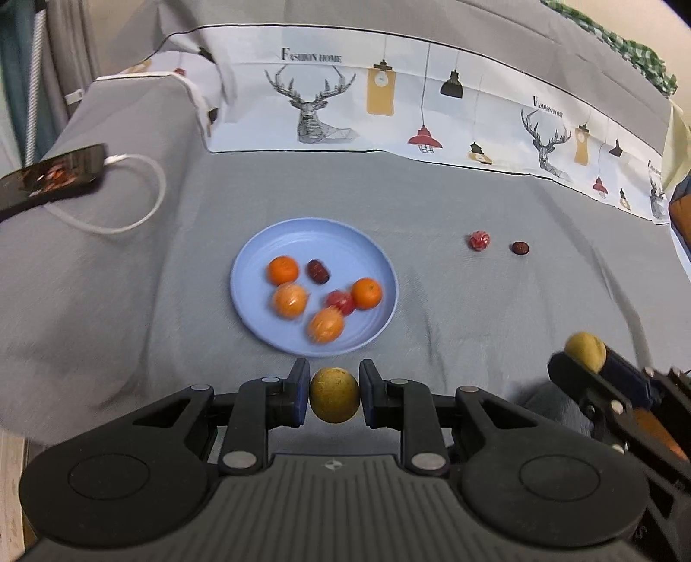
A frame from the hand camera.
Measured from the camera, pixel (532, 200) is 58 centimeters away.
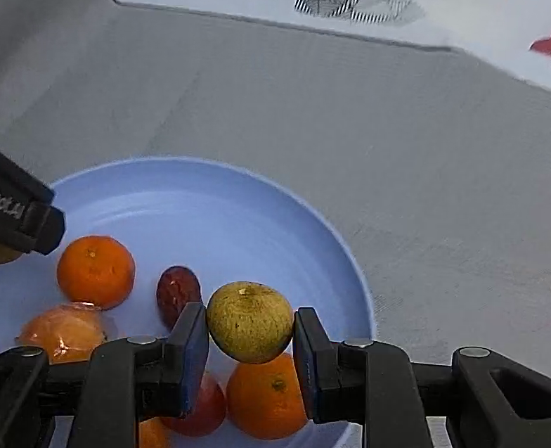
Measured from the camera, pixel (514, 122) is 37 centimeters away.
